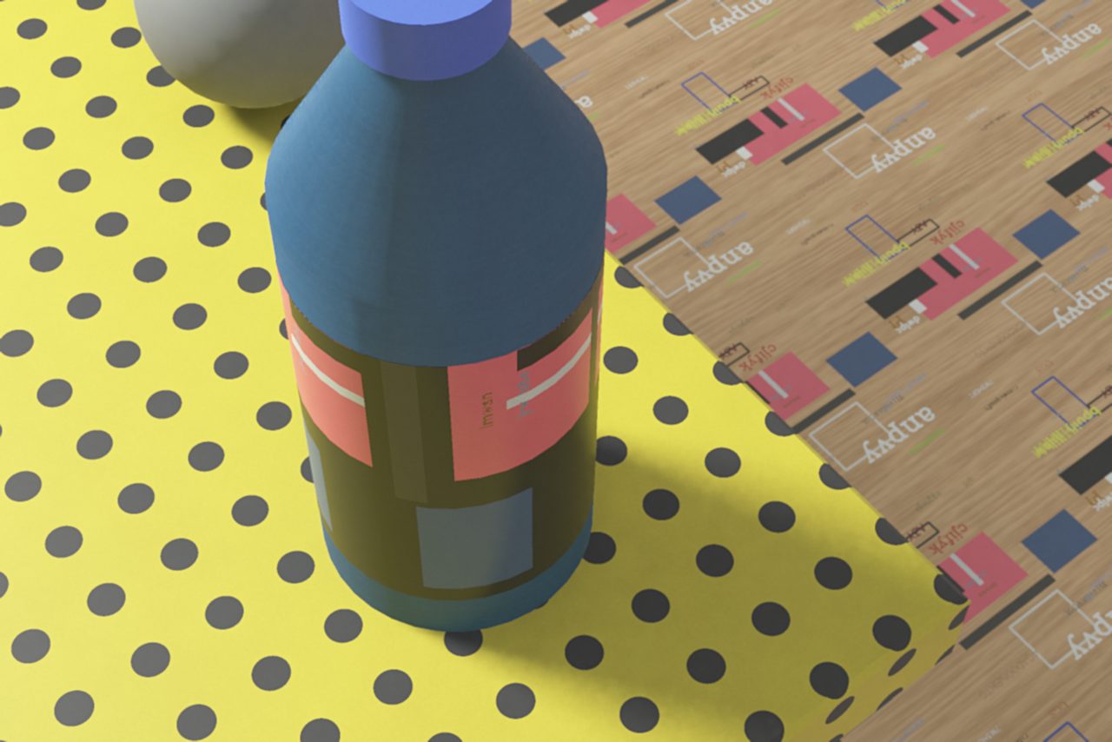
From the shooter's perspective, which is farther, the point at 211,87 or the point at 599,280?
the point at 211,87

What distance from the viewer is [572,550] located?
44.7 centimetres

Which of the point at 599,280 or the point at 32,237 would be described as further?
the point at 32,237

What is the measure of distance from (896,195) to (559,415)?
1.205 metres

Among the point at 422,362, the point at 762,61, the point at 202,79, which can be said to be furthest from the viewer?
the point at 762,61

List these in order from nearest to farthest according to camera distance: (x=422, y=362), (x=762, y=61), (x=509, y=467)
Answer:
1. (x=422, y=362)
2. (x=509, y=467)
3. (x=762, y=61)

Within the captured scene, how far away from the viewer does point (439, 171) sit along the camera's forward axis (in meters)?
0.338

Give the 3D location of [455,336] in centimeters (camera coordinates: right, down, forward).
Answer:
(-1.9, -0.6, 35.5)

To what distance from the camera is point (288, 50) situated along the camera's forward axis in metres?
0.508

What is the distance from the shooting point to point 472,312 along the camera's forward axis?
350 millimetres

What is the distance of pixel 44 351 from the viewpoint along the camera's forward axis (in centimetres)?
49.5

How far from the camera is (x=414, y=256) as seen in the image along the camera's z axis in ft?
1.129

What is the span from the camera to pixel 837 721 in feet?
1.476

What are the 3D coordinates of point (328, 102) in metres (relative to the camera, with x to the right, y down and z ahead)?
(-0.041, -0.049, 0.345)

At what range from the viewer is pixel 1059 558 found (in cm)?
135.6

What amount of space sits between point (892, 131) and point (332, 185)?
1305mm

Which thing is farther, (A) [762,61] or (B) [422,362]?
(A) [762,61]

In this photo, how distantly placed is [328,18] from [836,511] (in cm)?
18.8

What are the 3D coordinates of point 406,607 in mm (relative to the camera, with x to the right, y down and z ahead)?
(-35, 55, 442)

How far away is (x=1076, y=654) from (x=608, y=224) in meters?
0.499

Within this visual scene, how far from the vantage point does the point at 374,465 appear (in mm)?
395

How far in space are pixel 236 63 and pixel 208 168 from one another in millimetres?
38

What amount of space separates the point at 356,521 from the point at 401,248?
0.096 m
